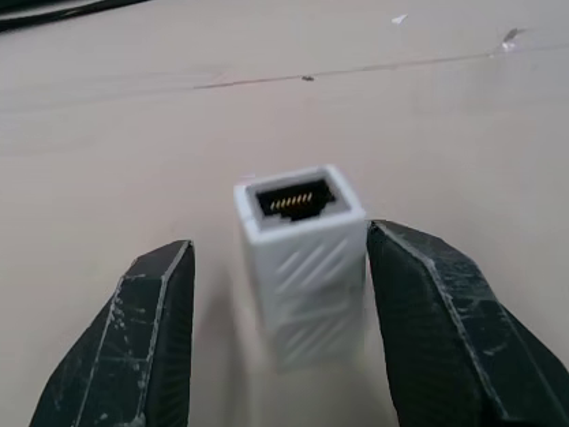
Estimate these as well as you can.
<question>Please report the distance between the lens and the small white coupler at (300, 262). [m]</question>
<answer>approximately 0.100 m</answer>
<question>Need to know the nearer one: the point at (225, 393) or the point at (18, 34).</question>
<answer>the point at (225, 393)</answer>
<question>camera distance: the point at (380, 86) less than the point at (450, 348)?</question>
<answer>nope</answer>
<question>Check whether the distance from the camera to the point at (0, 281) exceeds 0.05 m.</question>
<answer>yep</answer>
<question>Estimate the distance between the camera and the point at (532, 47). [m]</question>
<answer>approximately 0.216 m</answer>
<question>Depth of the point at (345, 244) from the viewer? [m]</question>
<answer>approximately 0.102 m</answer>
